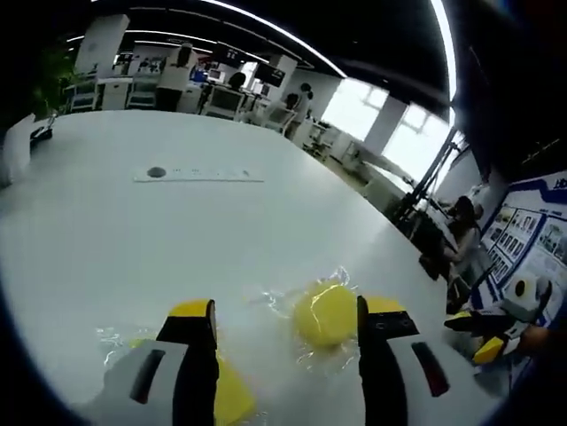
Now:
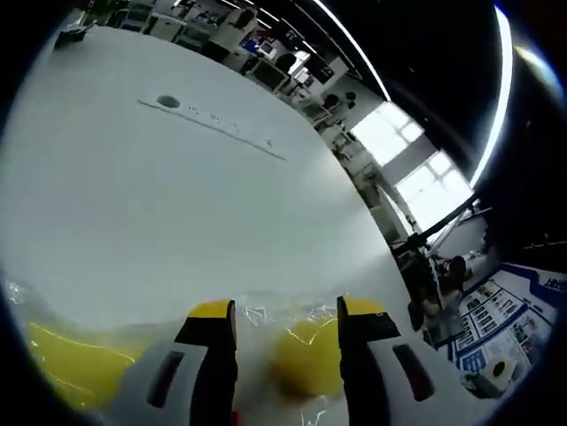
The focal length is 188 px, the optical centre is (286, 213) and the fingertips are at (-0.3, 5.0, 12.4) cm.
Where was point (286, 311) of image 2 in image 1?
[298, 288]
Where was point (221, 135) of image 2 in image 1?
[205, 183]
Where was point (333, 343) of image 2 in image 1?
[347, 305]
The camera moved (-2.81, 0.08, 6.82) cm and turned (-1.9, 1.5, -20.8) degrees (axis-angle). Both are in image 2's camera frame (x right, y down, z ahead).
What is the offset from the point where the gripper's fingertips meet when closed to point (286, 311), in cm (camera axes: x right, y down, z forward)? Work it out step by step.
Match in image 1: (298, 288)
Lens distortion: too large to triangulate
Estimated depth: about 16.3 cm
Right of the camera: about 0.0 cm
Down from the camera: about 9.4 cm
From the fingertips = (right, down, depth) - fingertips = (0.0, 9.4, 16.3) - (-0.3, 5.0, 12.4) = (0.3, 4.4, 3.9) cm
Is that point where the fingertips would close? no
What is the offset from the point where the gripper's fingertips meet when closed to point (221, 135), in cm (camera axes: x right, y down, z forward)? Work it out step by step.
Match in image 1: (205, 183)
Lens distortion: too large to triangulate
Estimated depth: about 26.3 cm
Right of the camera: about -10.1 cm
Down from the camera: about -12.1 cm
From the fingertips = (right, down, depth) - fingertips = (-10.1, -12.1, 26.3) - (-0.3, 5.0, 12.4) = (-9.8, -17.1, 13.9) cm
Is that point where the fingertips would close? no
